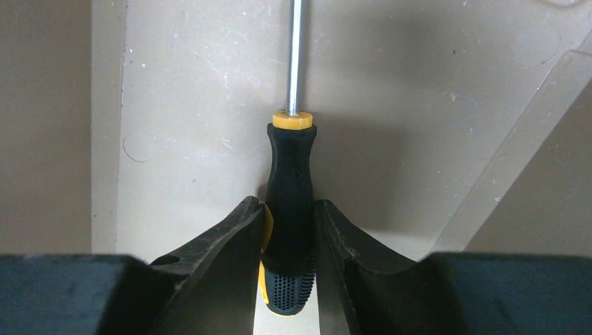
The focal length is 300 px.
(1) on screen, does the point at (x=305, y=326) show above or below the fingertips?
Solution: below
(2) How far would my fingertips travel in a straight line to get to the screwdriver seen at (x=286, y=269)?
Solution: 3.1 cm
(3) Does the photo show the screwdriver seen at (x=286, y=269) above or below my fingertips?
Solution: below
